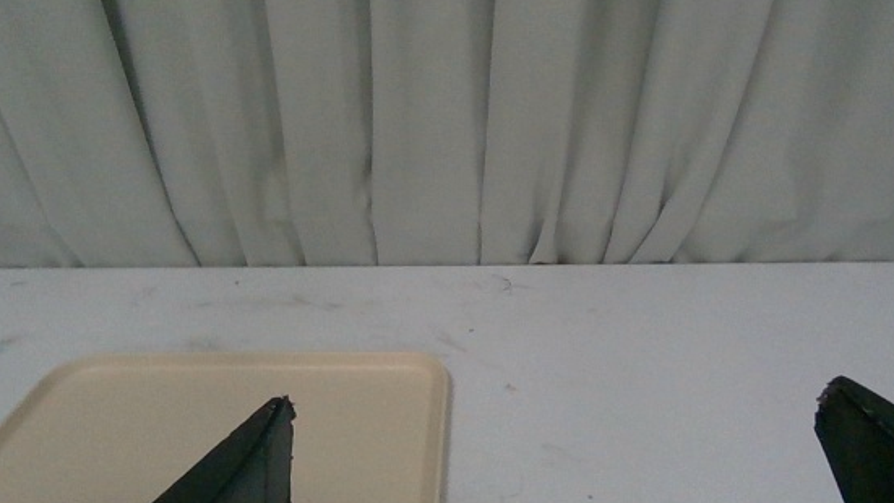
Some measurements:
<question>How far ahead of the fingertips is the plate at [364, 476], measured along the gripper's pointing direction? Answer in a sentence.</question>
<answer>Along the gripper's pointing direction, the plate at [364, 476] lies ahead of the fingertips by 211 millimetres.</answer>
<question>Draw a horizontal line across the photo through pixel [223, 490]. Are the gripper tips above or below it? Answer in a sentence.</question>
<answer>The gripper tips appear above pixel [223, 490] in the photo.</answer>
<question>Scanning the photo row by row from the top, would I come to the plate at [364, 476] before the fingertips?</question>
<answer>No.</answer>
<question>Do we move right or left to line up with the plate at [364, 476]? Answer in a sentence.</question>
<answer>Compared with the jaws, the plate at [364, 476] is off to the left.</answer>
